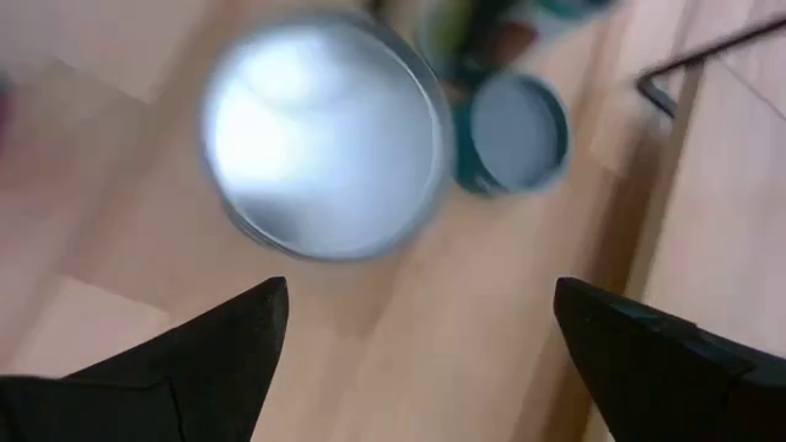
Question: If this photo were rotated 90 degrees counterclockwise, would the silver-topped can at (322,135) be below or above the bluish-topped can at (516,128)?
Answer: below

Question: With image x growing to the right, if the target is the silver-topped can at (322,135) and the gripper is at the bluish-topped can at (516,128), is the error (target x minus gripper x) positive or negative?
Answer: negative

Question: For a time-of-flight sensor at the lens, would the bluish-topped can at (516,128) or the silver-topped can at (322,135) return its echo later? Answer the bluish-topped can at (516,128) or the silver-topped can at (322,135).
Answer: the bluish-topped can

